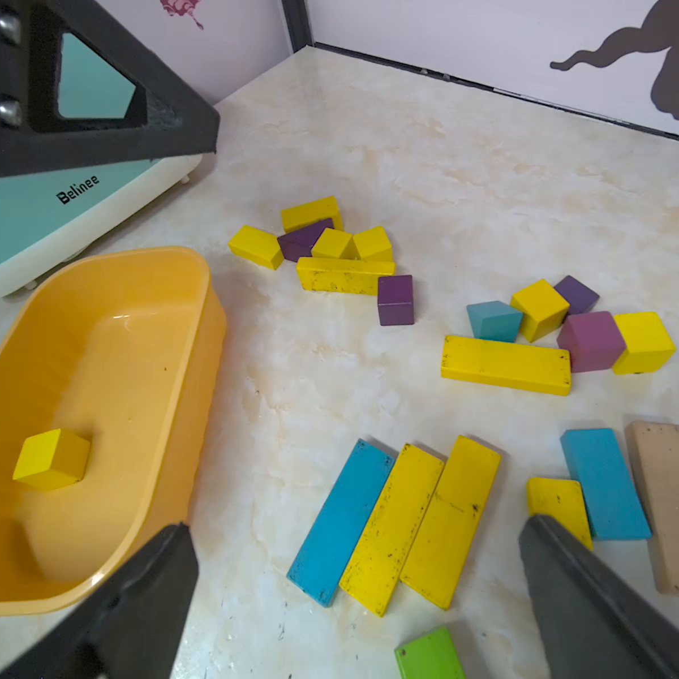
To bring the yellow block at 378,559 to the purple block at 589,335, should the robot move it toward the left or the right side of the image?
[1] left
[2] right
2
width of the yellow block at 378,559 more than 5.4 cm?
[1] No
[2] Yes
1
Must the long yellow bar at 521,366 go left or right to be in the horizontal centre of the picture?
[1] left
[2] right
1
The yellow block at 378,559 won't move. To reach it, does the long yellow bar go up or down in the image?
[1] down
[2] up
1
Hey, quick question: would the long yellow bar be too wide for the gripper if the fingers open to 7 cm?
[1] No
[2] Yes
1
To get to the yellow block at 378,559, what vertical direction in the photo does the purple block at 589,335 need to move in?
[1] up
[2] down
2
